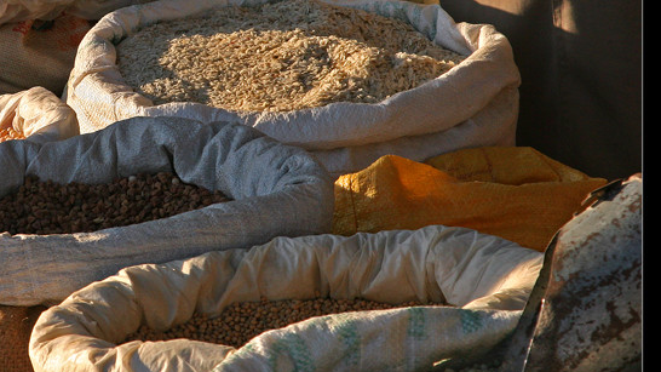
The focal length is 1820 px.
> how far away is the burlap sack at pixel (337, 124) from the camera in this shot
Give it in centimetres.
204.1
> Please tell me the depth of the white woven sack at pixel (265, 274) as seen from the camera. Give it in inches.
69.7
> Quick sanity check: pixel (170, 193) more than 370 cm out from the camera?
no
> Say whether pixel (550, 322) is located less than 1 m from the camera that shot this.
no
